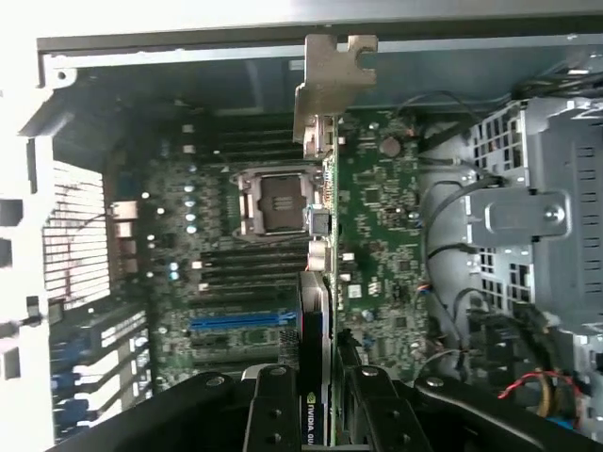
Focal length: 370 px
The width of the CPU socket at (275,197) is 7.4 cm.
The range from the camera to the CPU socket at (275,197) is 37.7 cm.
